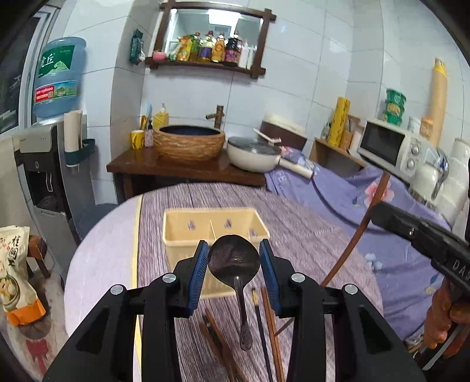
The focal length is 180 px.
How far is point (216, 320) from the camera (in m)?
0.257
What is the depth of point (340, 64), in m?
0.939
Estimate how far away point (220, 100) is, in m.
1.054
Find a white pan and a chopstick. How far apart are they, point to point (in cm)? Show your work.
White pan: at (248, 154), depth ≈ 80.3 cm
Chopstick: at (253, 291), depth ≈ 32.1 cm
Gap across the image ≈ 38.1 cm
Depth gap = 80.3 − 32.1 = 48.2 cm
Distance = √(gap across the image² + depth gap²) = √(38.1² + 48.2²) = 61.4 cm
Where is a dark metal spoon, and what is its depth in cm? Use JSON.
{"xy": [234, 259], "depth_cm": 11.1}
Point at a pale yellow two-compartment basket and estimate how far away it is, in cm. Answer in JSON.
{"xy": [186, 226], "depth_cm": 27.3}
